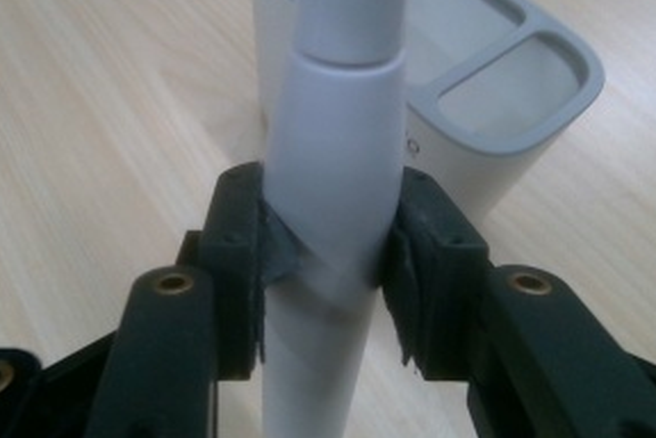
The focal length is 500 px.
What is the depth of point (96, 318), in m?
0.242
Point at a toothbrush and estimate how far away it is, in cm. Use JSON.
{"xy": [333, 149], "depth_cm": 7.9}
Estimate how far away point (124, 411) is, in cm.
4.9
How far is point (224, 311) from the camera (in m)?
0.073
